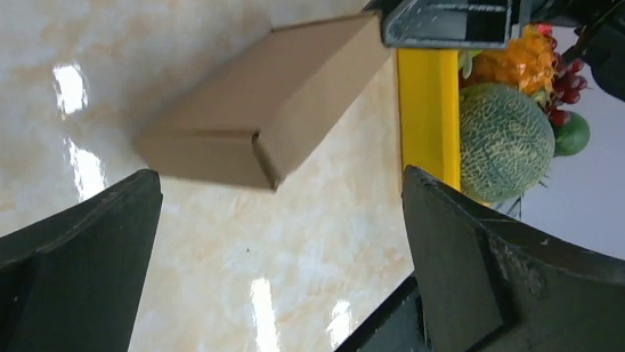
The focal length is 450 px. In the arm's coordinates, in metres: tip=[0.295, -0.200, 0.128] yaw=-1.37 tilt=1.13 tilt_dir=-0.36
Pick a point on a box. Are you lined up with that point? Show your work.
Box: at (249, 126)
Going straight down, the gripper lands at: (113, 160)
Error right in the image ≈ 0.017 m
Error up in the image ≈ 0.017 m
Image right, in the arm's axes = (cos(yaw), sin(yaw)) = (cos(-1.37), sin(-1.37)) = (0.199, -0.980)
Image up, in the arm's axes = (-sin(yaw), cos(yaw)) = (0.980, 0.199)
Move = error right * image right + error up * image up = 0.017 * (0.199, -0.980) + 0.017 * (0.980, 0.199) = (0.020, -0.013) m
New position = tip + move = (0.295, -0.200) + (0.020, -0.013) = (0.315, -0.213) m
Distance to move = sqrt(0.020^2 + (-0.013)^2) = 0.024 m
Lined up (within 0.02 m)? 0.024 >= 0.02, so no
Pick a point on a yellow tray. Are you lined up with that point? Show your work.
Yellow tray: at (425, 70)
Going straight down, the gripper lands at: (113, 160)
Error right in the image ≈ 0.290 m
Error up in the image ≈ 0.065 m
Image right, in the arm's axes = (cos(yaw), sin(yaw)) = (cos(-1.37), sin(-1.37)) = (0.199, -0.980)
Image up, in the arm's axes = (-sin(yaw), cos(yaw)) = (0.980, 0.199)
Move = error right * image right + error up * image up = 0.290 * (0.199, -0.980) + 0.065 * (0.980, 0.199) = (0.121, -0.271) m
New position = tip + move = (0.295, -0.200) + (0.121, -0.271) = (0.416, -0.471) m
Distance to move = sqrt(0.121^2 + (-0.271)^2) = 0.297 m
Lined up (within 0.02 m)? 0.297 >= 0.02, so no
